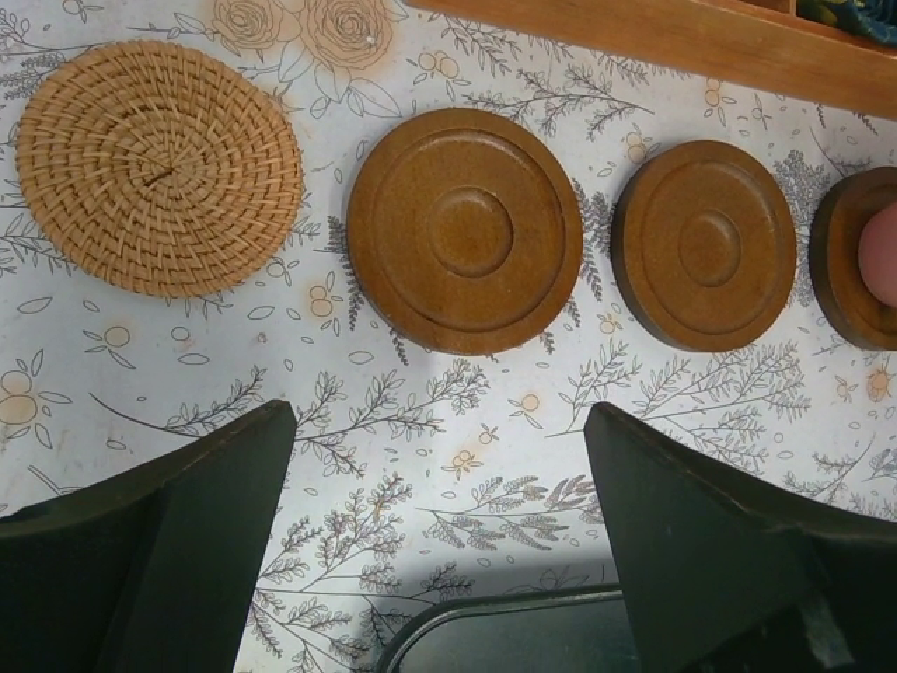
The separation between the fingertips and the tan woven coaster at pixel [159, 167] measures 150 mm.
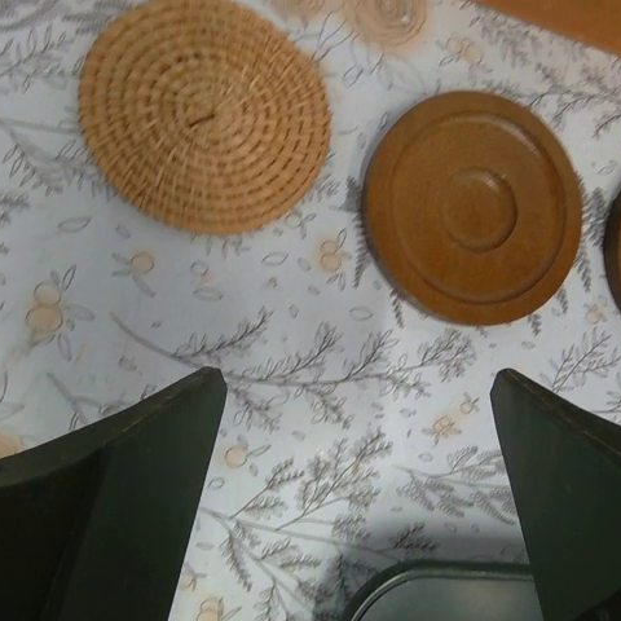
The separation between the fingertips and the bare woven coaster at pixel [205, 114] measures 132 mm.
